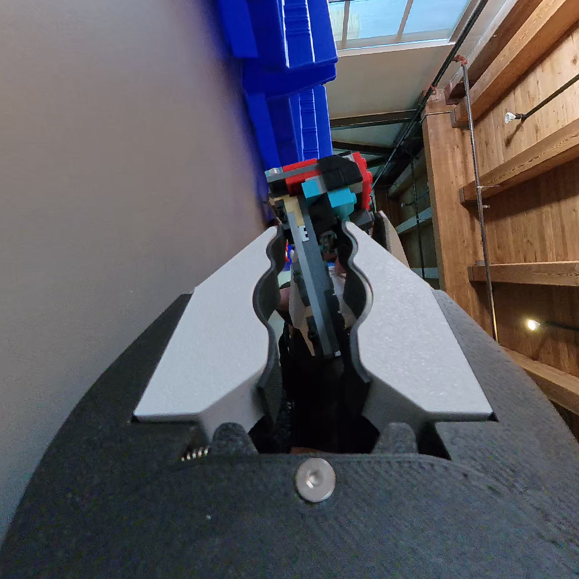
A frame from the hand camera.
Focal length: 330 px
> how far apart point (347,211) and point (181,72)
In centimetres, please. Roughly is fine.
about 13 centimetres
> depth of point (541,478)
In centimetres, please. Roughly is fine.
about 5 centimetres
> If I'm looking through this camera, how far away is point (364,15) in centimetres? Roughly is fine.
about 329 centimetres
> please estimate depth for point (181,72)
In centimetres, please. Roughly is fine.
about 18 centimetres
